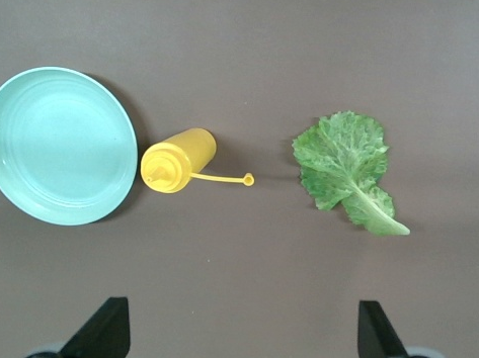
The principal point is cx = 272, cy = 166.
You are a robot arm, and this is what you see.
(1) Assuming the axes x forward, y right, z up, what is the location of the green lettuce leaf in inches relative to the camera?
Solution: (18.6, 3.3, 0.4)
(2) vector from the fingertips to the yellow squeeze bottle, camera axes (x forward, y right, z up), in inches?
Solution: (7.4, -3.0, 2.6)
